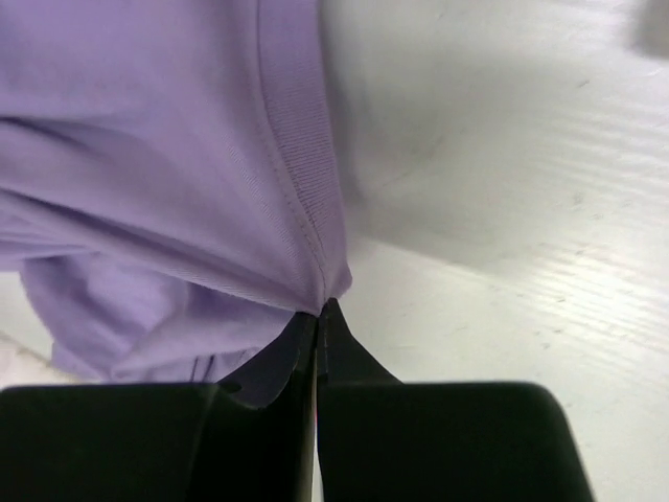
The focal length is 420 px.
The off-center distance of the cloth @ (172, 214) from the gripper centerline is 6.7 cm left.
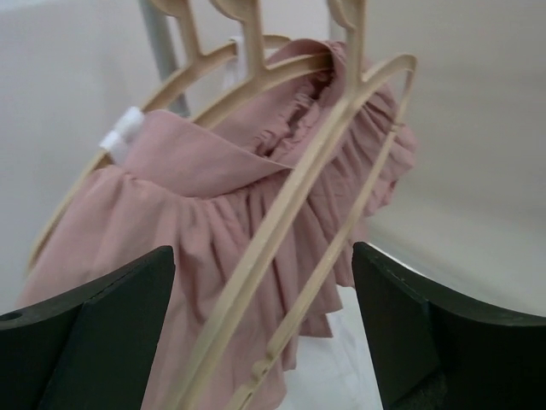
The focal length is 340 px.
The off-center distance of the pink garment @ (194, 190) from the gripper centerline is 4.2 cm left.
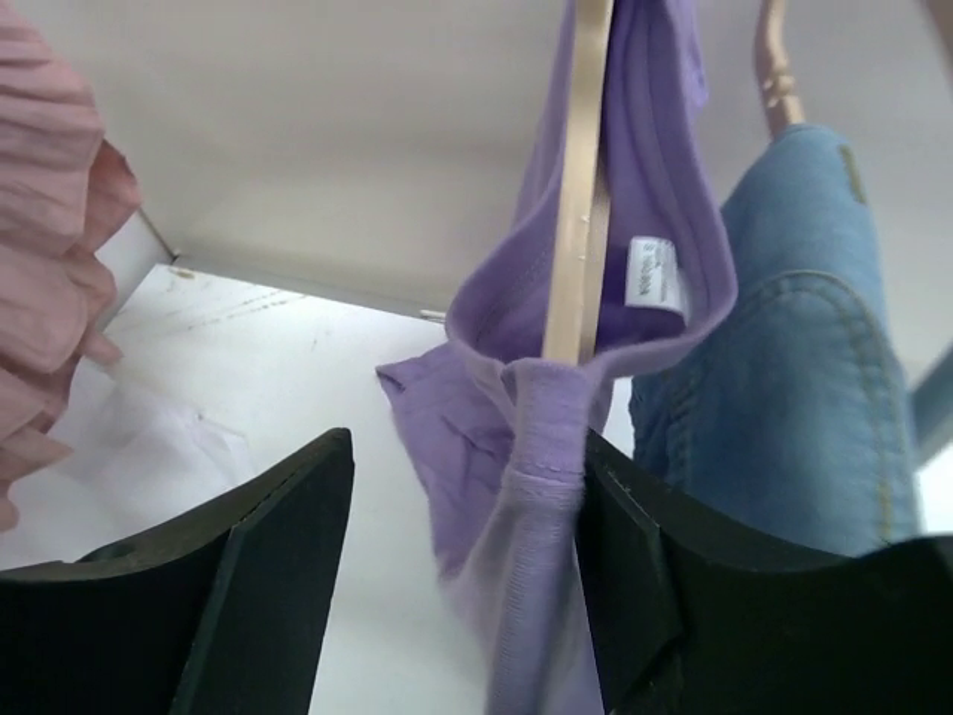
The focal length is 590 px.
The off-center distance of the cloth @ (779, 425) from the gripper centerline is 10.1 cm right.
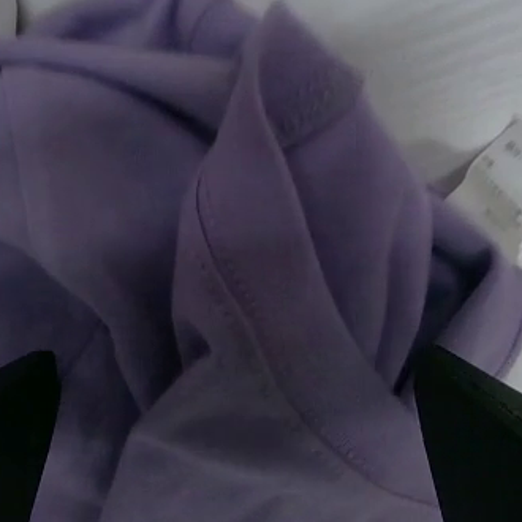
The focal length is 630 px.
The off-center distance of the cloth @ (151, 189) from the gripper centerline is 1.9 cm left.
